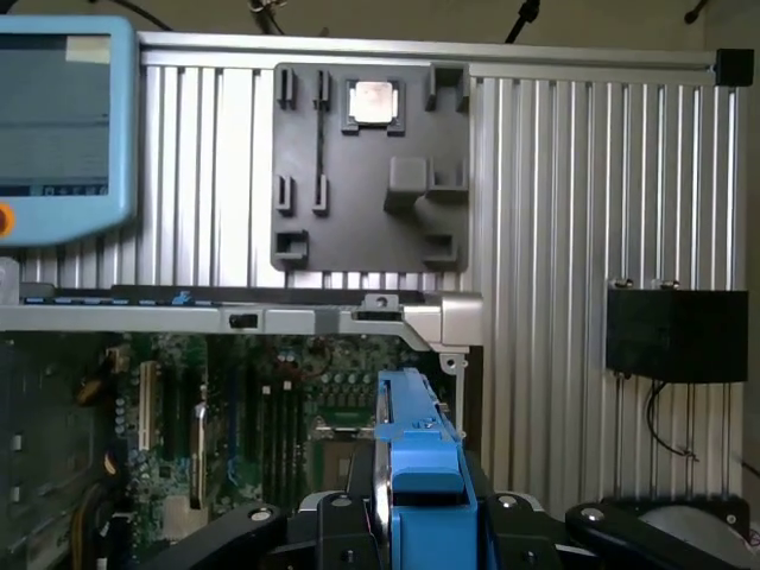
The small silver chip measures 2 inches across.
The depth of the small silver chip is 19 inches.
